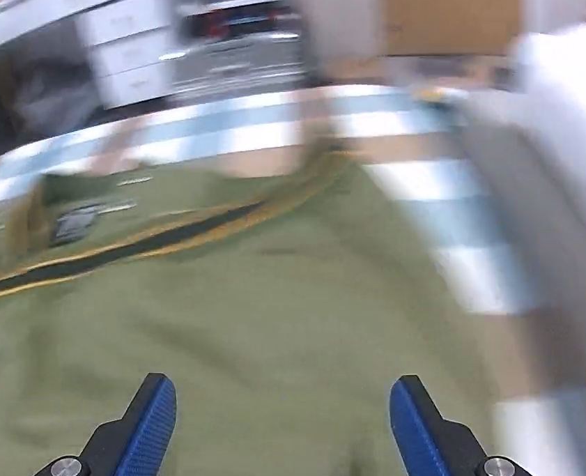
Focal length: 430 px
Not the pixel distance, the real one: how far is the spot at pixel <144, 416> from the spot at pixel <84, 309>? (in inches) Digits only.
Answer:
6.8
How much distance separates the camera from the spot at pixel <407, 323>? (in inches) Digits only.
Answer:
7.5
From this vantage point, how far off is the spot at pixel <144, 416>? (in inches) Digits only.
Answer:
3.4
